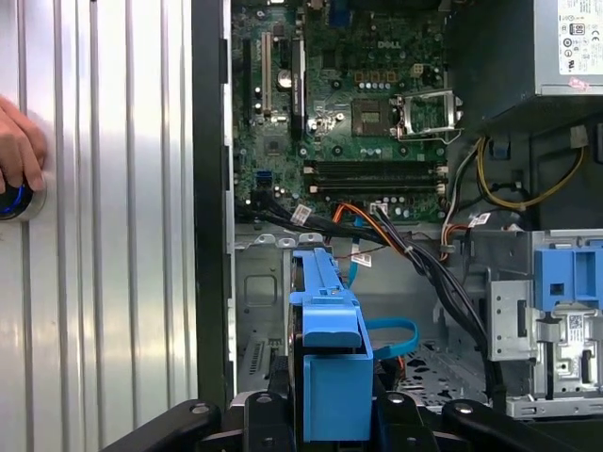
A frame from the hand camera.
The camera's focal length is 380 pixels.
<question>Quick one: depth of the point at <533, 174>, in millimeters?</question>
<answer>Approximately 437 mm</answer>
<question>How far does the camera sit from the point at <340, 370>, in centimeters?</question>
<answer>Approximately 10.8 cm</answer>
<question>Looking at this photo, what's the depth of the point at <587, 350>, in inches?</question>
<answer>Approximately 11.1 in</answer>
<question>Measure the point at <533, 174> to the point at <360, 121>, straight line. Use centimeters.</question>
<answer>Approximately 21.6 cm</answer>
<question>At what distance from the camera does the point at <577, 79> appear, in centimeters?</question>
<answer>Approximately 28.7 cm</answer>
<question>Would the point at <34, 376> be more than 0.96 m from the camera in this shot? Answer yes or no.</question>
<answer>No</answer>
